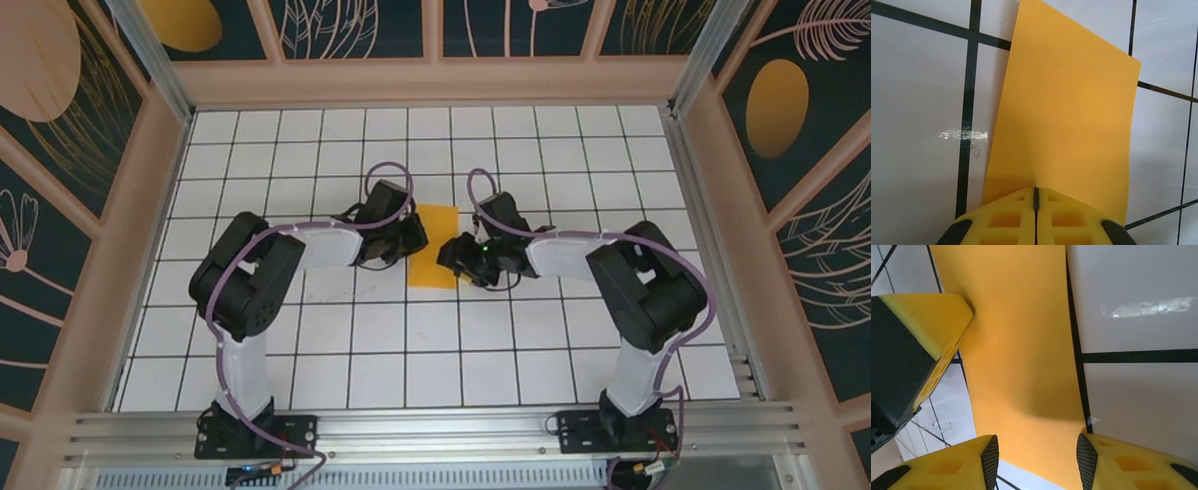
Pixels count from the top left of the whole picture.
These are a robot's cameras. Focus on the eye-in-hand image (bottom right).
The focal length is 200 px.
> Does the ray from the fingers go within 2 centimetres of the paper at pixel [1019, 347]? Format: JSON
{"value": false}
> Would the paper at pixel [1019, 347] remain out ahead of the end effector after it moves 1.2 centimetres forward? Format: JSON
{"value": true}
